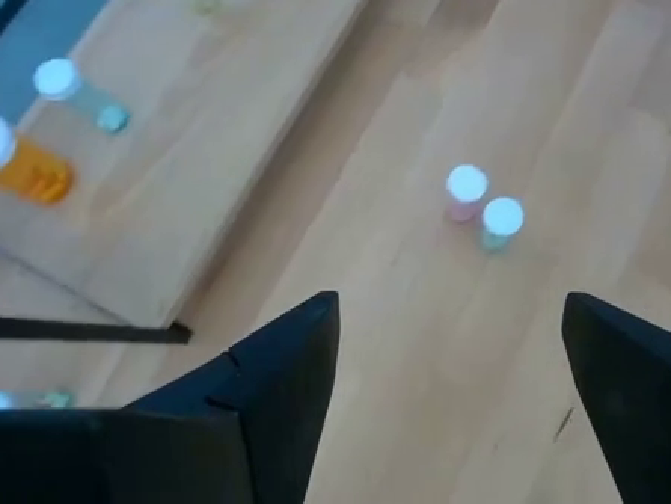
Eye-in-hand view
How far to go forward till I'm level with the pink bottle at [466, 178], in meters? ~0.229 meters
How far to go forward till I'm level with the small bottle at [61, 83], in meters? ~0.236 meters
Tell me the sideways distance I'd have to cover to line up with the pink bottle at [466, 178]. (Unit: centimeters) right 3.0 centimeters
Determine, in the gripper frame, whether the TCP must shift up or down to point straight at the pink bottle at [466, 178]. down
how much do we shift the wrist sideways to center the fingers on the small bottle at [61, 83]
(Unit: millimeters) left 238 millimeters
